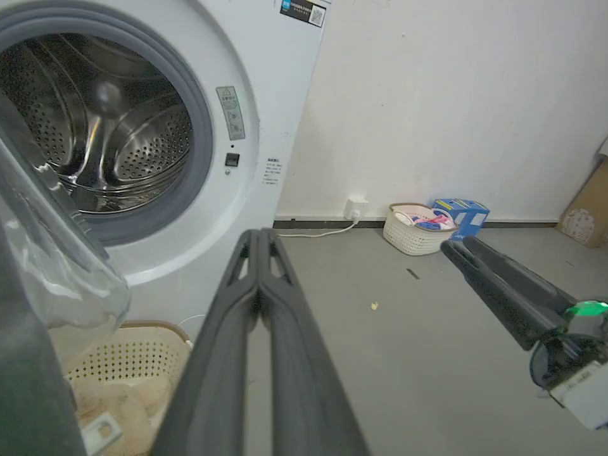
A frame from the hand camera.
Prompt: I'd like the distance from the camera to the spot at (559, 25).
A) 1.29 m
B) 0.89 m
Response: A)

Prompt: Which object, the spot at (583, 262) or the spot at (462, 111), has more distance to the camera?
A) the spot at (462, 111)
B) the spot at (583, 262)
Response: B)

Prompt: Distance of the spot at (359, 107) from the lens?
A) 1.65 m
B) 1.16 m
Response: B)

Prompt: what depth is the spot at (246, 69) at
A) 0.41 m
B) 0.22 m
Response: A)

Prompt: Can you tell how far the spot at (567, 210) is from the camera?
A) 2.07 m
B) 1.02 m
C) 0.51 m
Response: A)

